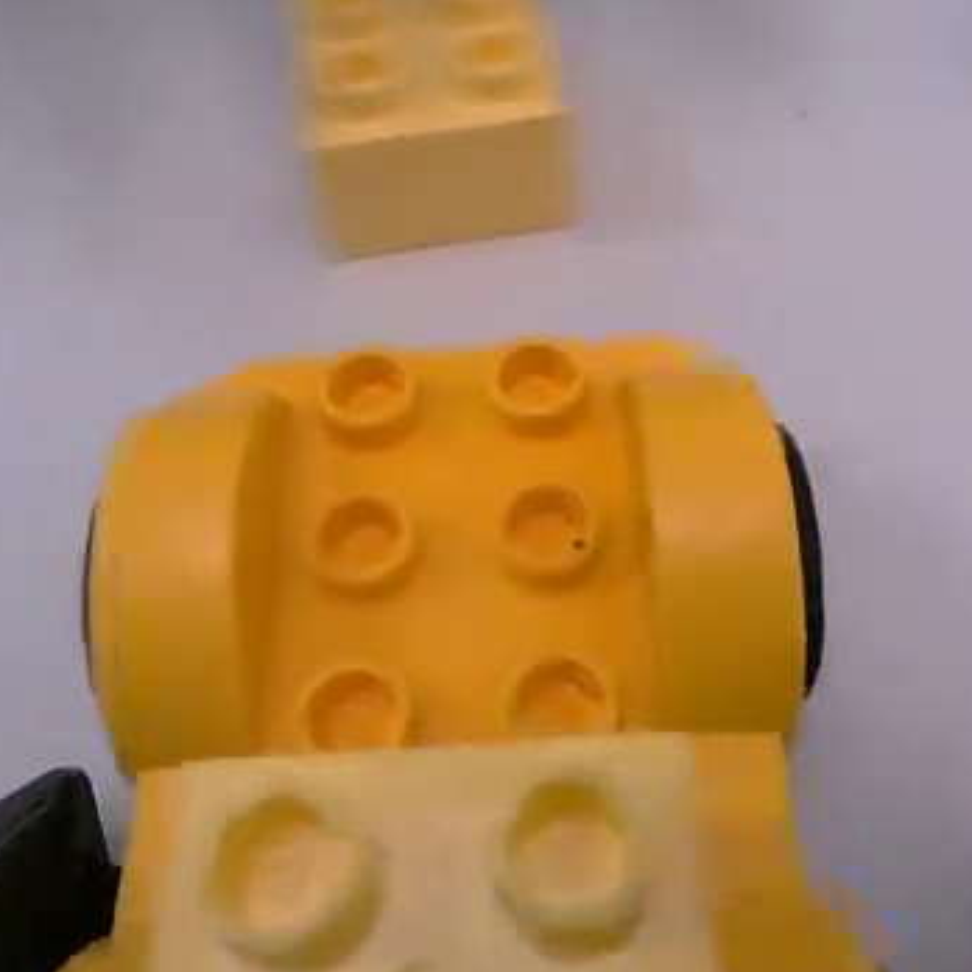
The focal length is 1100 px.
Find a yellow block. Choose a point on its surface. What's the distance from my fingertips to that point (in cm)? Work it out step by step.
Where the fingertips would meet: pixel (572, 833), depth ≈ 9.5 cm
Yellow block: pixel (526, 537), depth ≈ 9.5 cm
Ahead = object depth - fingertip depth = 9.5 - 9.5 = 0.0 cm
Right of the fingertips ≈ -0.4 cm
Down from the fingertips ≈ -2.6 cm
Total distance = sqrt(ahead^2 + right^2 + down^2) = sqrt(0.0^2 + (-0.4)^2 + (-2.6)^2) = 2.6 cm
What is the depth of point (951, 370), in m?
0.13
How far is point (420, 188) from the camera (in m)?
0.14
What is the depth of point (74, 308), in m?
0.14
